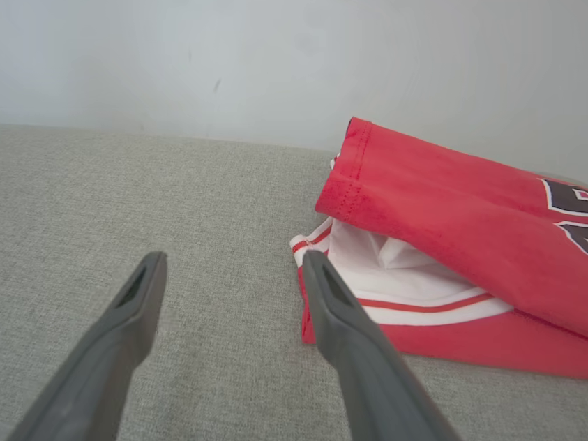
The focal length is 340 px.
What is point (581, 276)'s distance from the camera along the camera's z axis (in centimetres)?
19.0

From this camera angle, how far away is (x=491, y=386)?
6.46 inches

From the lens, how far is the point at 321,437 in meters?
0.135

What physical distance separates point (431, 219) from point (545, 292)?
6.4 cm

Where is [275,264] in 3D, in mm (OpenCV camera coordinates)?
(-11, 25, 198)

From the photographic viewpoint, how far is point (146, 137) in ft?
1.064

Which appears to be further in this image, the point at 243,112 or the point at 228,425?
the point at 243,112

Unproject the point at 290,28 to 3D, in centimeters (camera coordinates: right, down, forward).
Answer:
(-0.4, -21.5, 38.3)

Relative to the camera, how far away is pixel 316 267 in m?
0.098

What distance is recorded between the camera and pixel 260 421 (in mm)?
136

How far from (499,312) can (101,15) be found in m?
0.477

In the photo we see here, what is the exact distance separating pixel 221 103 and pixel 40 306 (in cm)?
35.0

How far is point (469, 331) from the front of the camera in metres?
0.174

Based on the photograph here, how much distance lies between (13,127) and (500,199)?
0.440m

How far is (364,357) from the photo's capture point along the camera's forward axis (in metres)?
0.074

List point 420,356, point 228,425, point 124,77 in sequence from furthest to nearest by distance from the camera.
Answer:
point 124,77, point 420,356, point 228,425

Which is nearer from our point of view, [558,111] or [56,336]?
[56,336]

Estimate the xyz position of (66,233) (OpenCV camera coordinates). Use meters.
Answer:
(-0.141, 0.008, 0.194)

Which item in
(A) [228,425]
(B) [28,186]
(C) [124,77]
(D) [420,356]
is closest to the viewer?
(A) [228,425]

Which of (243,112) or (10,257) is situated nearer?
(10,257)

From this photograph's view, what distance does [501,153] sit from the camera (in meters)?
0.472

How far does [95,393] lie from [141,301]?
25 mm

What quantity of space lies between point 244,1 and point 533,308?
14.91 inches
